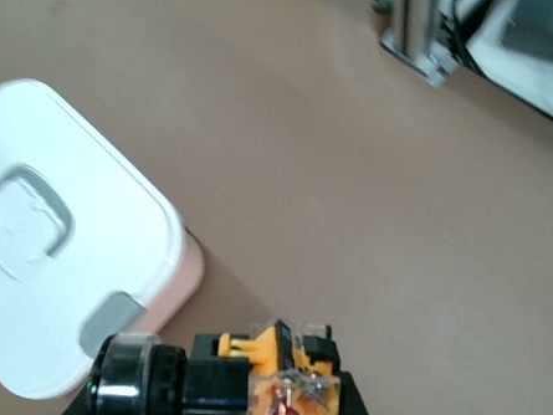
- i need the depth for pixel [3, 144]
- 20.8 inches
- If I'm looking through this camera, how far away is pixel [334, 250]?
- 22.3 inches
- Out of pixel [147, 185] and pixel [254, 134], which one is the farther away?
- pixel [254, 134]
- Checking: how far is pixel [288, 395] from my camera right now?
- 4.8 inches
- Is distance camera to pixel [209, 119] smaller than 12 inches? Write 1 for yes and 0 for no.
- 0
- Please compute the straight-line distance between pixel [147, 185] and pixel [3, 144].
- 7.6 inches
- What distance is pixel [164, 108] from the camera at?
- 26.6 inches
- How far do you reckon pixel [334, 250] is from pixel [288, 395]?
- 17.7 inches
